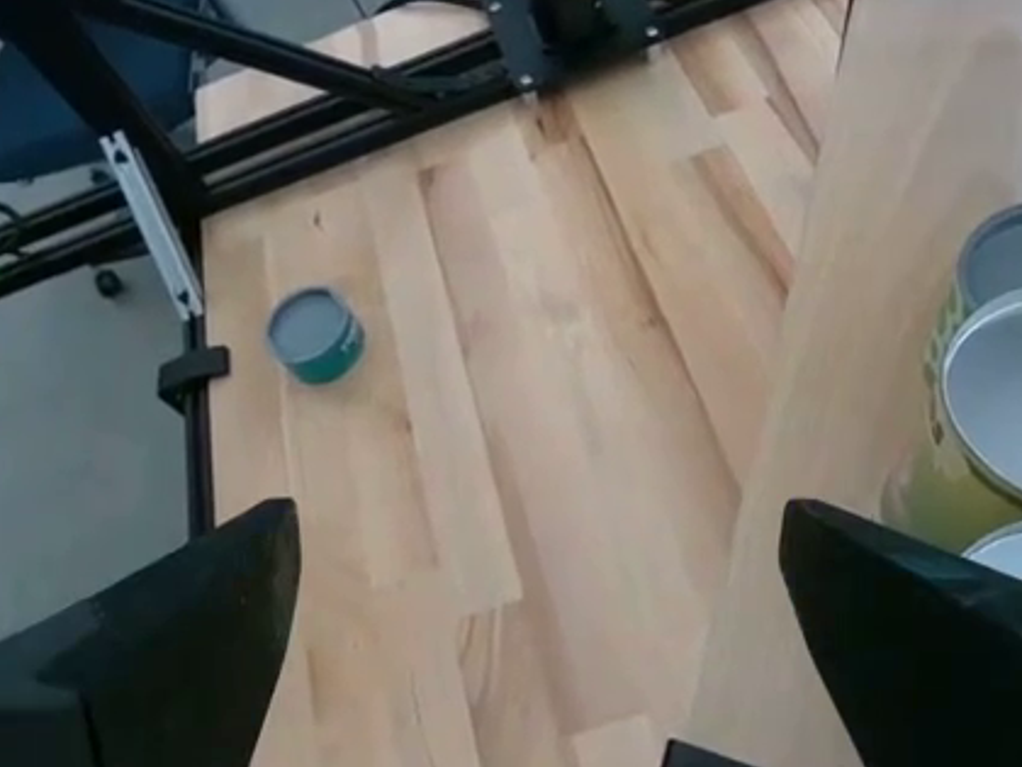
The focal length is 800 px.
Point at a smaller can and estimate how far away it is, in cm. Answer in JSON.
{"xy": [315, 325], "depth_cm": 56.9}
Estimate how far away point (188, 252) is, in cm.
67.7
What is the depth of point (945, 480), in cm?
21.8
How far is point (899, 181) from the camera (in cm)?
36.1
